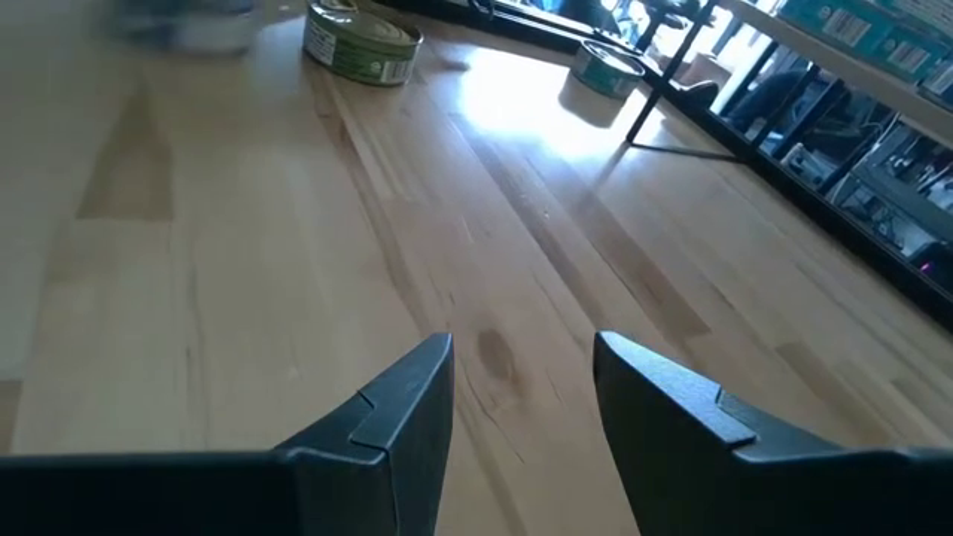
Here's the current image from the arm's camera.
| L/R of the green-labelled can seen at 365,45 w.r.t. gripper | left |
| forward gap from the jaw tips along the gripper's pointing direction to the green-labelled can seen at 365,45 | 274 mm |
